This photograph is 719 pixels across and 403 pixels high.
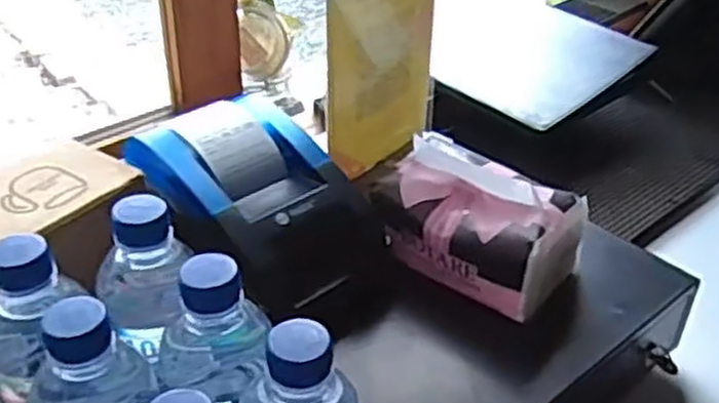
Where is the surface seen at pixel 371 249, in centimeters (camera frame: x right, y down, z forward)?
(0.9, 3.5, 58.7)

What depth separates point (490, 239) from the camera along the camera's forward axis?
0.559 m

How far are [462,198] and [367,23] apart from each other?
17.2 centimetres

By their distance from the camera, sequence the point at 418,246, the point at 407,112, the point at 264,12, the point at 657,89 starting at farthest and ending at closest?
the point at 657,89 > the point at 264,12 > the point at 407,112 > the point at 418,246

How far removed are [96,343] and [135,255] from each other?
0.082m

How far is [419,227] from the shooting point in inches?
23.22

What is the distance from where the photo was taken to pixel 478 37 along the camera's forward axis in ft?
3.470

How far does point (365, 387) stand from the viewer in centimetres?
52.9

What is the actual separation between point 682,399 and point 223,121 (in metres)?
0.428

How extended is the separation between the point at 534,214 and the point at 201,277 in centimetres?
25.4

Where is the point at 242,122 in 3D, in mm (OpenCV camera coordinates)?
(-86, -59, 600)

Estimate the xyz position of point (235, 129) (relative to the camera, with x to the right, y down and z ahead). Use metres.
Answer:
(-0.091, -0.053, 0.593)

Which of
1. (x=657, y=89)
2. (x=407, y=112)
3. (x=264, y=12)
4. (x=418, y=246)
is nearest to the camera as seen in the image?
(x=418, y=246)

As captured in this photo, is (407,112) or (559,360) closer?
(559,360)

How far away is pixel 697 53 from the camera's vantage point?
104.2 cm

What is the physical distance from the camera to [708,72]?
1.046 m

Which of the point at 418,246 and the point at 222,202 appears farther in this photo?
the point at 418,246

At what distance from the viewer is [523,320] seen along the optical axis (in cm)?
56.9

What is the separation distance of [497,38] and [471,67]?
0.079 meters

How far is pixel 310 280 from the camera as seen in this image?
558 mm

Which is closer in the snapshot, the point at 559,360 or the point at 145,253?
the point at 145,253

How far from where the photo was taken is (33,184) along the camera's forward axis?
53.6 cm

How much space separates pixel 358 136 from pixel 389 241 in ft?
0.452
